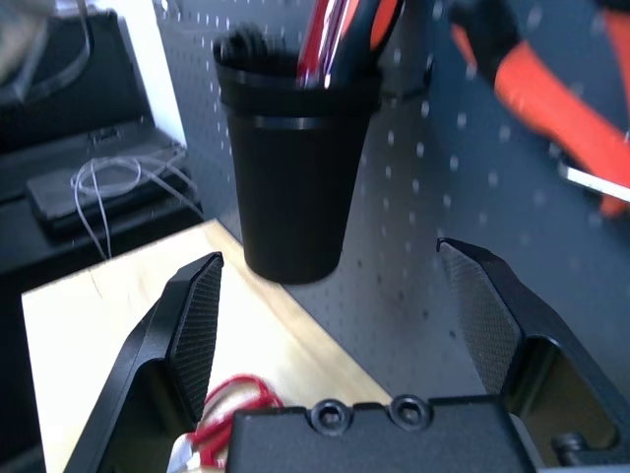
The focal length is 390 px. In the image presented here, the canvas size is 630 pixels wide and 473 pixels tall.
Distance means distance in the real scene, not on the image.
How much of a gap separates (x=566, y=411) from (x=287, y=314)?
395 millimetres

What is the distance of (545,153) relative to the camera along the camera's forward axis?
152mm

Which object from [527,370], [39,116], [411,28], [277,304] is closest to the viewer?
[527,370]

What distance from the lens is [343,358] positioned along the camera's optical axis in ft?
1.322

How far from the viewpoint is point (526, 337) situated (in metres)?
0.075

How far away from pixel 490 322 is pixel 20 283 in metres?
0.678

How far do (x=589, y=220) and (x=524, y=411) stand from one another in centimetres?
9.7

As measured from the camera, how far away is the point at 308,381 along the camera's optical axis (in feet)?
1.266

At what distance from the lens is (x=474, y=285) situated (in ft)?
0.330

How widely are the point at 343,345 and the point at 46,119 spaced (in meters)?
1.060

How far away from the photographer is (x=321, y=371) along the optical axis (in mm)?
394

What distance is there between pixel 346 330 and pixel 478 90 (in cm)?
26.7

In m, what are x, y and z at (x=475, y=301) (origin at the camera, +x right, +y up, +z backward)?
(0.043, -0.017, -0.100)

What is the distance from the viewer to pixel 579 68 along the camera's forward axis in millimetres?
135

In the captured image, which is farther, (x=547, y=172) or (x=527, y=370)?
(x=547, y=172)

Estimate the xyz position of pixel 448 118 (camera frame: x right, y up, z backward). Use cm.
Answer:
(6.8, 5.8, -18.8)

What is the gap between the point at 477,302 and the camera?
98 mm

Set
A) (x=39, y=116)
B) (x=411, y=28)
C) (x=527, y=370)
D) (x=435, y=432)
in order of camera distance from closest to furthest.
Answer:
(x=435, y=432) → (x=527, y=370) → (x=411, y=28) → (x=39, y=116)

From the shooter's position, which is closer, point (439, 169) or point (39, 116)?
point (439, 169)

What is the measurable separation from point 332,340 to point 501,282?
13.66 inches

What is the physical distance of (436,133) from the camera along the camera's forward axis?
0.198 metres

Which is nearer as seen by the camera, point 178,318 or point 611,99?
point 178,318

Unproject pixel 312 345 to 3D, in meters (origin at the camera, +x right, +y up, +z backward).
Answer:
(0.003, -0.118, -0.419)
